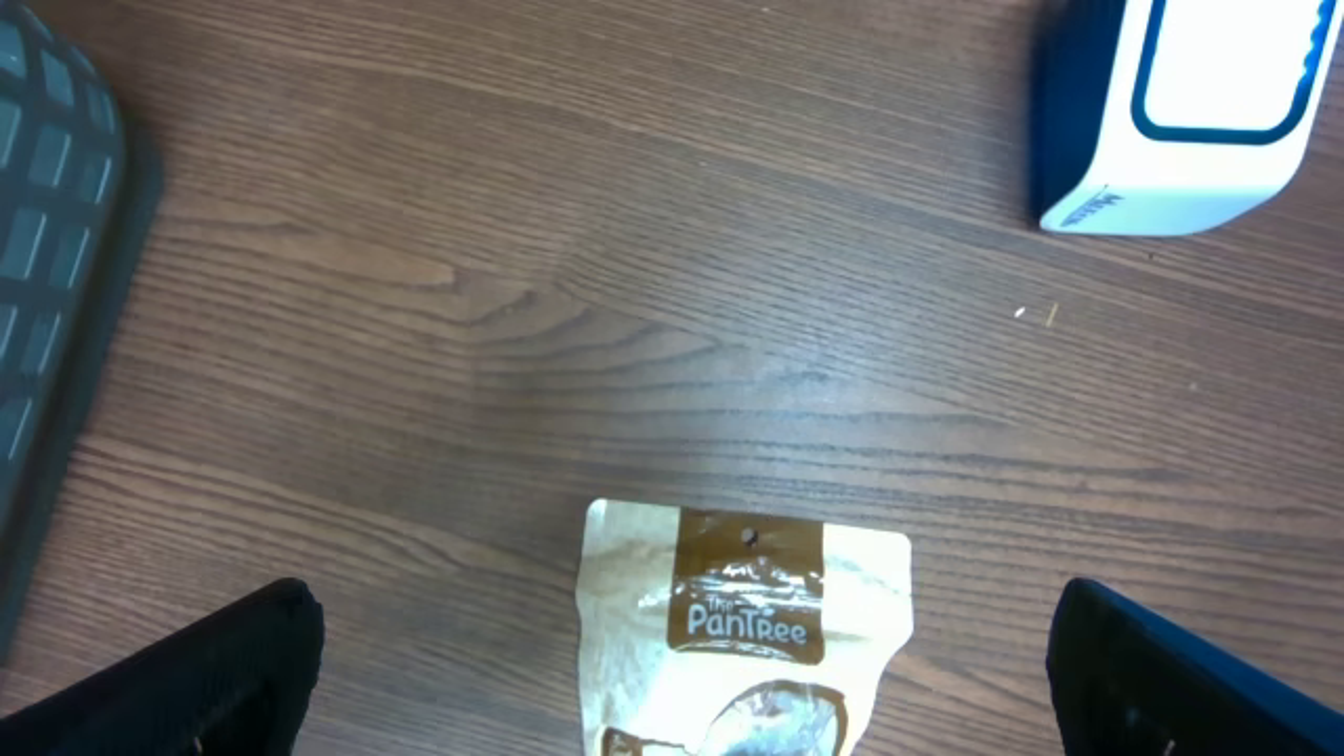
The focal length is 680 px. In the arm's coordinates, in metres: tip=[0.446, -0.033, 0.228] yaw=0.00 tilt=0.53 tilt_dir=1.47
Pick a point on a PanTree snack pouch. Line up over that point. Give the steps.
PanTree snack pouch: at (748, 610)
Spot straight below the gripper: (644, 485)
Offset right in the picture ≈ 0.048 m
Offset up in the picture ≈ -0.055 m
Picture right, in the arm's axes = (cos(yaw), sin(yaw)) = (cos(0.00), sin(0.00)) = (1.000, 0.000)
Picture up, in the arm's axes = (-sin(yaw), cos(yaw)) = (0.000, 1.000)
Move = offset right × picture right + offset up × picture up = 0.048 × (1.000, 0.000) + (-0.055) × (0.000, 1.000) = (0.048, -0.055) m
New position = tip + move = (0.446, -0.033) + (0.048, -0.055) = (0.494, -0.088) m
Distance to move = √(0.048² + (-0.055)²) = 0.073 m
Lined up before moving (within 0.02 m)? 0.073 ≥ 0.02, so no
